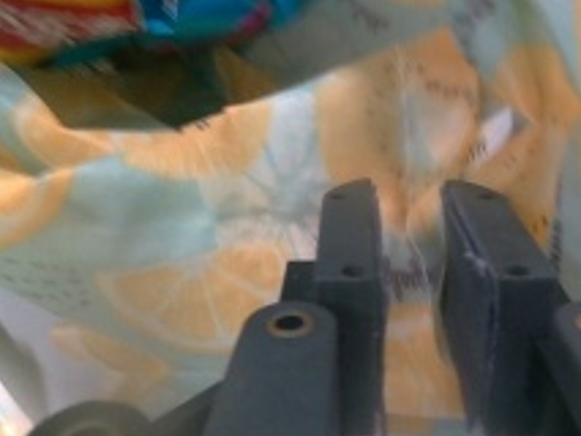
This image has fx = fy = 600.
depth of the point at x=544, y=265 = 7 cm
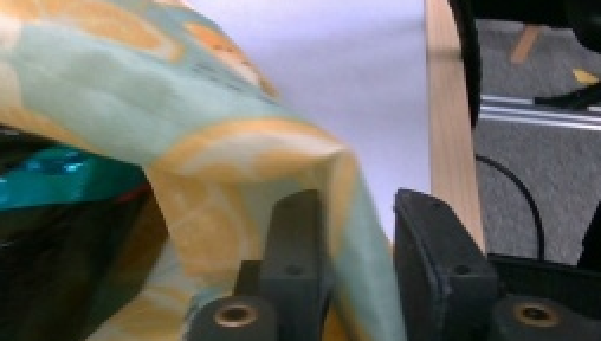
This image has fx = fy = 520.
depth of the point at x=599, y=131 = 122 cm
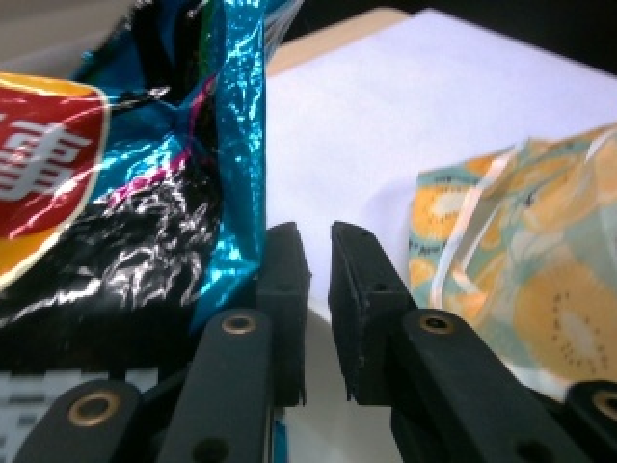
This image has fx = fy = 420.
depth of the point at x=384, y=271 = 9 cm
